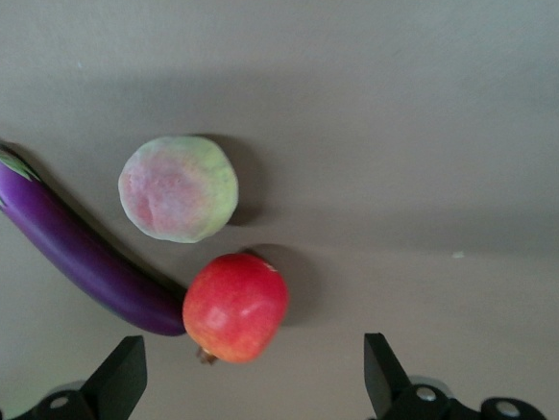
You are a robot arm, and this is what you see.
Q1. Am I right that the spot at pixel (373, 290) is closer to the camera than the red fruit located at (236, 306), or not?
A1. no

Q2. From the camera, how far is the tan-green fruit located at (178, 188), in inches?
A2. 8.9 in

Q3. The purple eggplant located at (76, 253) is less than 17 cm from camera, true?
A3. no

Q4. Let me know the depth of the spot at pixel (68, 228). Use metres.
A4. 0.303 m

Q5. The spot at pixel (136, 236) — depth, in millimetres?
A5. 317 mm

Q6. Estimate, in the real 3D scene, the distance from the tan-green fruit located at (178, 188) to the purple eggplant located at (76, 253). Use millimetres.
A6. 136 mm

